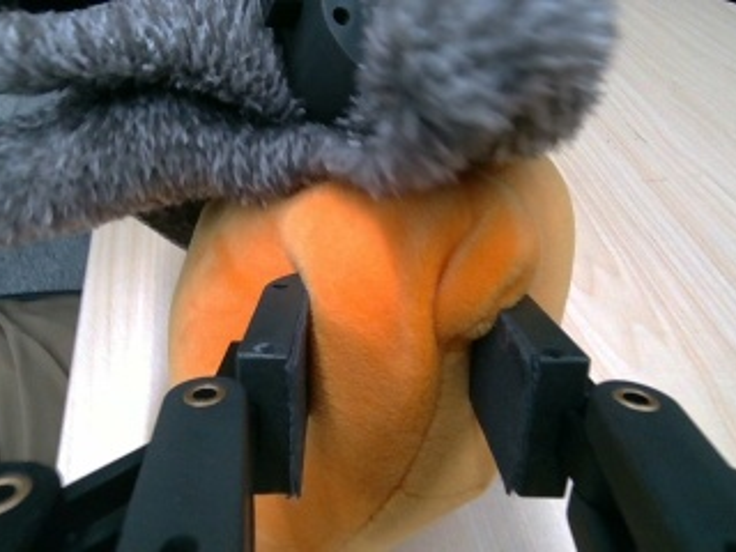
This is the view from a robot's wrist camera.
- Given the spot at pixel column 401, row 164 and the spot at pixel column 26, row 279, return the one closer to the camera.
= spot at pixel column 401, row 164
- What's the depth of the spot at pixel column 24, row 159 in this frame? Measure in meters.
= 0.097
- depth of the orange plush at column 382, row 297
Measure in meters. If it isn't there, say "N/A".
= 0.083
